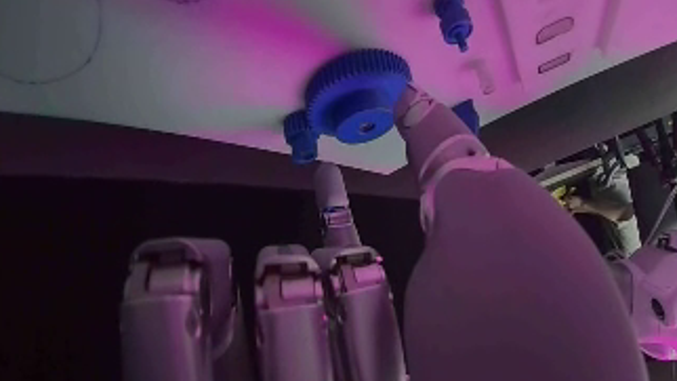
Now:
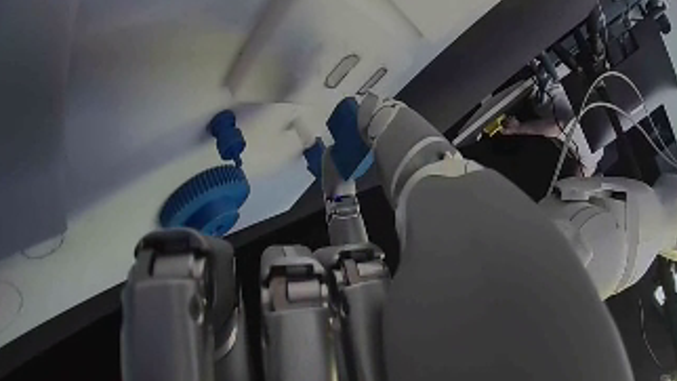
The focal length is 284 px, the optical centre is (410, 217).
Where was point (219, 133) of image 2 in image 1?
[453, 7]
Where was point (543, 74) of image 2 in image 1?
[611, 159]
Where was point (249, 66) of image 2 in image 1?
out of view
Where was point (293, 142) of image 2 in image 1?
[458, 87]
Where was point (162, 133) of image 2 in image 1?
out of view
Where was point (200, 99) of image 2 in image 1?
out of view
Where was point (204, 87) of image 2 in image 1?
out of view
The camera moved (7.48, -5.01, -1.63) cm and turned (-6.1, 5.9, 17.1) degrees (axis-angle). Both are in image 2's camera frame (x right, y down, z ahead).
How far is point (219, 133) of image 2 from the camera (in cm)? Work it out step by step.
Same point in image 1: (453, 7)
Lens distortion: too large to triangulate
Depth ≈ 11.5 cm
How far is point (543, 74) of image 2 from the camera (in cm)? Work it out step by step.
Same point in image 1: (611, 159)
Lens distortion: too large to triangulate
Depth ≈ 123.0 cm
